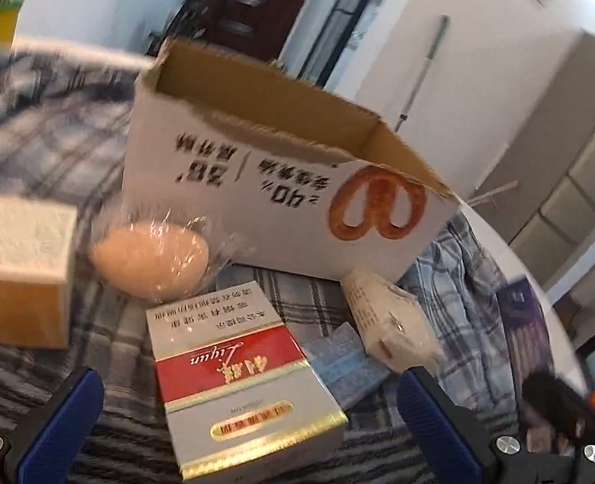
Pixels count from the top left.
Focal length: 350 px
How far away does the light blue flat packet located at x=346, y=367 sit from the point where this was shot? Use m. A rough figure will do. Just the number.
0.17
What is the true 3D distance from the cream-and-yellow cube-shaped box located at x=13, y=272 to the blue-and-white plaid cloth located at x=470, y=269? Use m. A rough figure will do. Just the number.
0.41
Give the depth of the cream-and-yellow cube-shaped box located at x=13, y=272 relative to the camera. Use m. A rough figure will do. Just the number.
0.10
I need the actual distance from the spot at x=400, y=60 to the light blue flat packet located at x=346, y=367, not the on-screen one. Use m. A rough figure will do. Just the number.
1.60
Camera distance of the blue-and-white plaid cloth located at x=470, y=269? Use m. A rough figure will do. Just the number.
0.38
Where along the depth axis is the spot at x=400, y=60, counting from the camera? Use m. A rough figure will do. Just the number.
1.41
